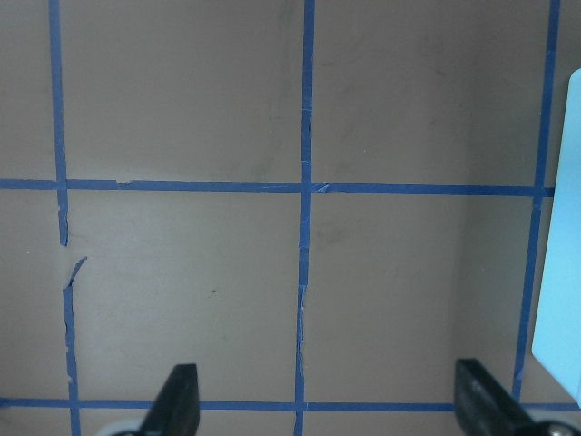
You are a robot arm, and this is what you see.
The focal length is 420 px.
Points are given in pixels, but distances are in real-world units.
Prompt: What's the as-the-crow-flies distance from point x=437, y=357 to point x=166, y=97?
Response: 39.0 centimeters

Prompt: Point x=176, y=138 closer than point x=182, y=410?
Response: No

Prompt: what depth is point x=75, y=270 at
Response: 43.8 centimeters

Prompt: Tell me the distance from the viewpoint to point x=437, y=357.
Response: 45.7 centimeters

Prompt: Next: point x=163, y=401 or point x=166, y=97, which is closer to the camera?
Response: Point x=163, y=401

Prompt: i need the depth for point x=388, y=64
Response: 40.8 centimeters

Prompt: If I drew a straight line from point x=75, y=270 to point x=176, y=138, how long would it be?
Response: 17.4 centimeters

